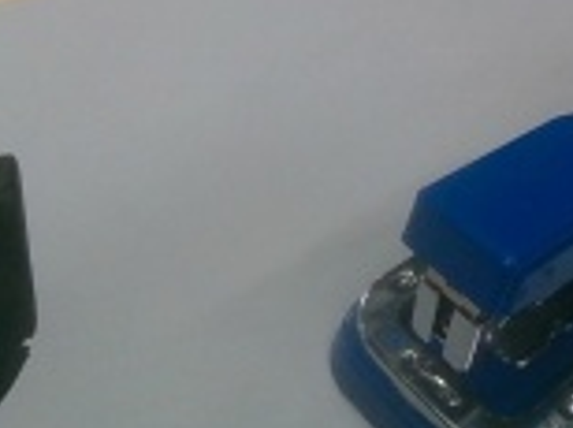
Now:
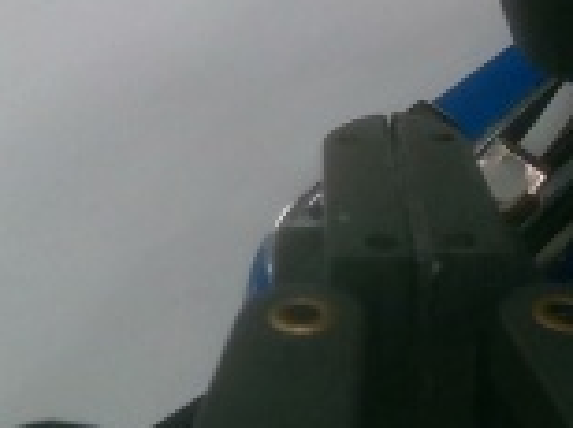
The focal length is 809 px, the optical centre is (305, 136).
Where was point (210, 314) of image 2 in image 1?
[305, 359]
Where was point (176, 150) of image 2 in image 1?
[280, 237]
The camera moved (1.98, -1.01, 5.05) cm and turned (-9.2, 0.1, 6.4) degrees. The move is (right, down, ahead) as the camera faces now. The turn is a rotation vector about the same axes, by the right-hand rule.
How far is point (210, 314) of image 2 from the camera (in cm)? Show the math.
Match in image 1: (305, 359)
Lens distortion: small
Corrected for the turn = (305, 359) rotated by (9.2, -0.1, -6.4) degrees = (321, 223)
Parallax in x = 321 - 210 = 111 px
Pixels from centre = 321 - 305 = 16 px
Depth = (focal length × move right - pixels from centre × move ahead) / parallax = (809 × 1.98 - 16 × 5.05) / 111 = (1601.82 - 80.8) / 111 = 1521.02 / 111 = 13.7 cm
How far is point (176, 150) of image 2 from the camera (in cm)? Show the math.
Match in image 1: (280, 237)
Lens distortion: small
Corrected for the turn = (280, 237) rotated by (9.2, -0.1, -6.4) degrees = (283, 109)
Parallax in x = 283 - 176 = 107 px
Pixels from centre = 283 - 305 = -22 px
Depth = (focal length × move right - pixels from centre × move ahead) / parallax = (809 × 1.98 - (-22) × 5.05) / 107 = (1601.82 - (-111.1)) / 107 = 1712.92 / 107 = 16.0 cm
